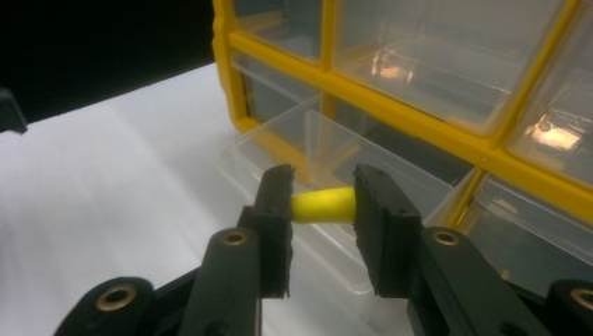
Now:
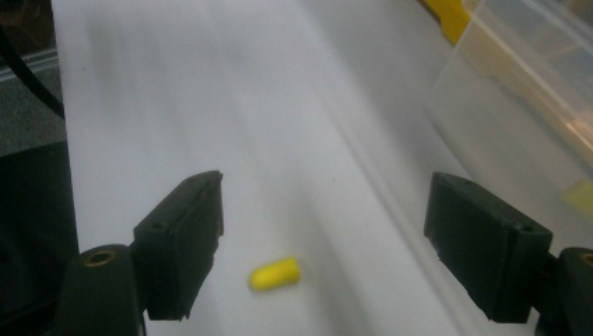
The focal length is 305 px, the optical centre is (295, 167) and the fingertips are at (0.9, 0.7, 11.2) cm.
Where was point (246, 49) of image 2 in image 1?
[122, 213]
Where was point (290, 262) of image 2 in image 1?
out of view
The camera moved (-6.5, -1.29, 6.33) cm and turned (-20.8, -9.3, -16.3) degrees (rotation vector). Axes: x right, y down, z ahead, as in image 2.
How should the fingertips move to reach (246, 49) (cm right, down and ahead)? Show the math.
In image 1: (122, 213)
Lens distortion: small
With the camera's turn undone = (122, 213) rotated by (20.8, 9.3, 16.3) degrees = (187, 61)
Disparity in x = 187 - 246 = -59 px
Pixels from centre = 187 - 295 = -108 px
Depth = (focal length * move right - pixels from centre * move ahead) / disparity = (305 * (-6.5) - (-108) * 6.33) / (-59) = (-1982.5 - (-683.64)) / (-59) = -1298.86 / (-59) = 22.0 cm
Right of the camera = (x - centre x) * depth / focal length = (246 - 295) * 22.0 / 305 = -3.5 cm
Down from the camera = (y - centre y) * depth / focal length = (49 - 167) * 22.0 / 305 = -8.5 cm
Offset = (right, down, depth) - fingertips = (-3.5, -8.5, 22.0) - (0.9, 0.7, 11.2) = (-4.4, -9.2, 10.8) cm
Would closing now pinch that exact spot? no
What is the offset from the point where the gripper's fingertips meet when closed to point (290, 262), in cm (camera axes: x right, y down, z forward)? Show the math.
In image 1: out of view, so can't triangulate
Depth ≈ 14.9 cm
Right of the camera = (x - centre x) * depth / focal length = (290 - 295) * 14.9 / 305 = -0.2 cm
Down from the camera = (y - centre y) * depth / focal length = (262 - 167) * 14.9 / 305 = 4.6 cm
Offset = (right, down, depth) - fingertips = (-0.2, 4.6, 14.9) - (0.9, 0.7, 11.2) = (-1.1, 3.9, 3.7) cm
Would closing now pinch that exact spot? no
